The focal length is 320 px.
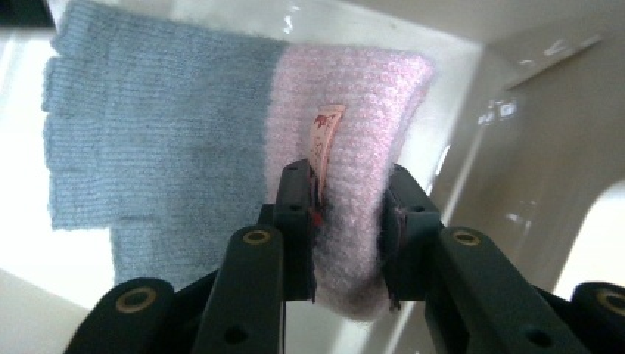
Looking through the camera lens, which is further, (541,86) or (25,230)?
(25,230)

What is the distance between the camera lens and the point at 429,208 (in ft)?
0.244

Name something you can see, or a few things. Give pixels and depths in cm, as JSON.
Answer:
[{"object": "knit glove", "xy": [221, 139], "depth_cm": 11.7}]

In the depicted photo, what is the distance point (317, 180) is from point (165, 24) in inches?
3.71

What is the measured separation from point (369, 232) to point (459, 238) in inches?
0.88

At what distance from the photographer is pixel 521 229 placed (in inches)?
5.12

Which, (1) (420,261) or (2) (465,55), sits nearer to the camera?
(1) (420,261)

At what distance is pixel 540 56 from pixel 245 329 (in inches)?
5.85

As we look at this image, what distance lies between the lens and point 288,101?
0.107 meters

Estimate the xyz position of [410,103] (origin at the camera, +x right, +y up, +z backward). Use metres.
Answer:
(0.027, 0.021, -0.090)

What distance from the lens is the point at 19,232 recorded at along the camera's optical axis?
15.9cm

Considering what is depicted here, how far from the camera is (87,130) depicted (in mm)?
125

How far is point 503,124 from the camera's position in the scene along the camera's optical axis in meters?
0.130

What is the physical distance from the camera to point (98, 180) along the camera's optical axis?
122 millimetres

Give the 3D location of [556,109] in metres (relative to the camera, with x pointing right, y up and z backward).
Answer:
(0.098, 0.027, -0.128)

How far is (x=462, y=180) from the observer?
13.3cm

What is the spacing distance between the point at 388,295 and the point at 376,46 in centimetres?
10.1

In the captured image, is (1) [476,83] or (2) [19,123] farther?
(2) [19,123]
